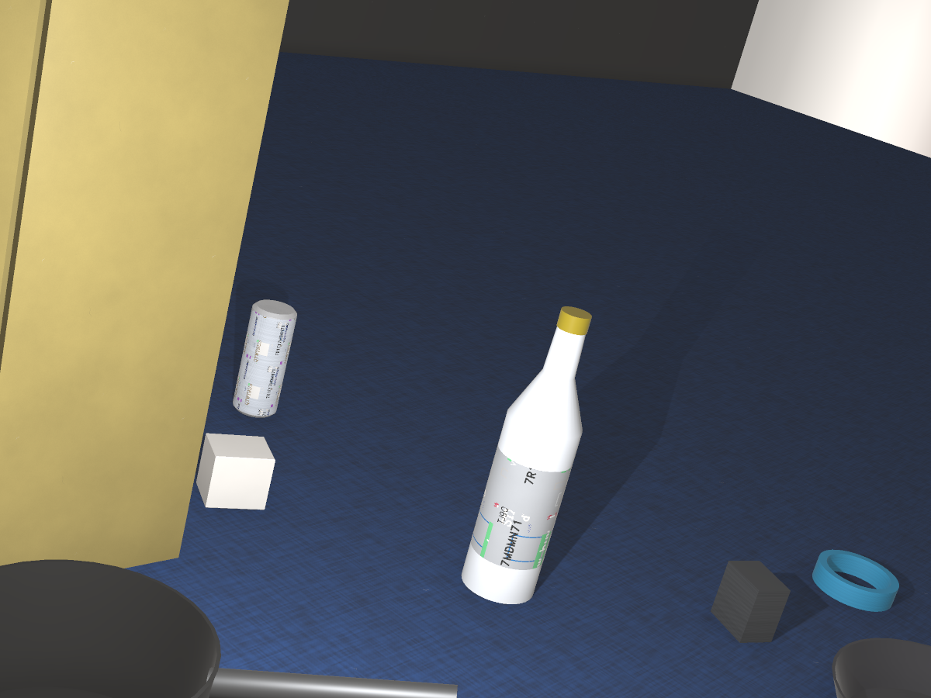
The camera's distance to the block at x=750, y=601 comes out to 1.37 metres.
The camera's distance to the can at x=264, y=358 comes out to 1.57 metres.
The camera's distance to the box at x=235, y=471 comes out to 1.37 metres.
